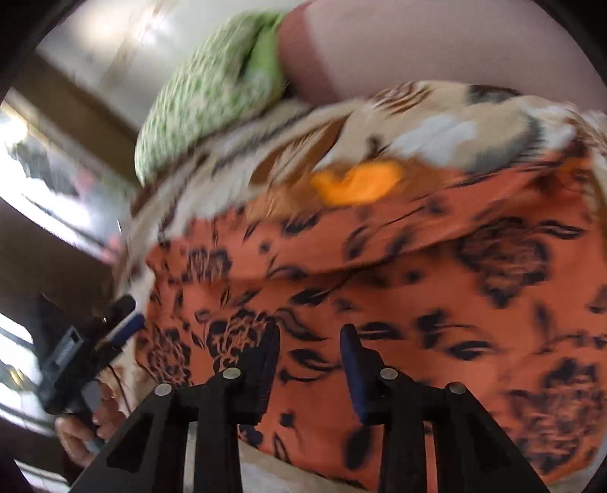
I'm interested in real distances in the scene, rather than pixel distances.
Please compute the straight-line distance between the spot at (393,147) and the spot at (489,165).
11.0 cm
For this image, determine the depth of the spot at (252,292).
20.7 cm
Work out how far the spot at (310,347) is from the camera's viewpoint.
15.8 cm
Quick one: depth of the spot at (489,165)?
16.1 cm
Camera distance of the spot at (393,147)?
22.6 cm
